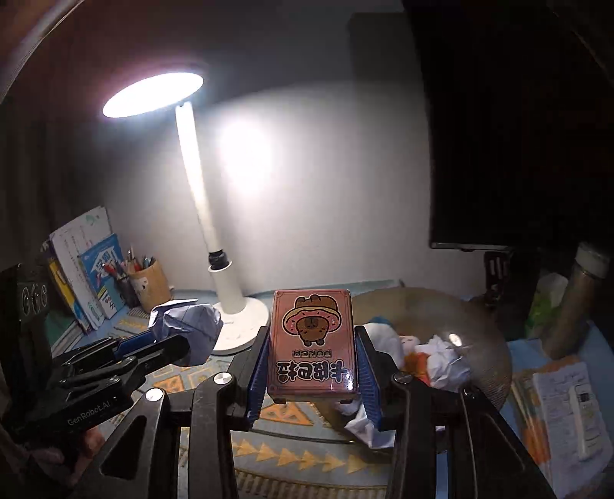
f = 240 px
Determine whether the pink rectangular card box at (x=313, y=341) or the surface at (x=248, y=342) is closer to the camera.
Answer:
Going with the pink rectangular card box at (x=313, y=341).
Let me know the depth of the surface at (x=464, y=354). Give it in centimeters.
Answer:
27.8 cm or so.
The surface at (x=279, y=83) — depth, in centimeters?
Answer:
30.7 cm.
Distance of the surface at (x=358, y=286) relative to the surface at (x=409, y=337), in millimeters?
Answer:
It's about 168 mm.
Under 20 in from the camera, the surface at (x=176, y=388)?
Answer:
yes
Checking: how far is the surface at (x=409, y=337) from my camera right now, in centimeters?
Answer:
31.5 cm, roughly.
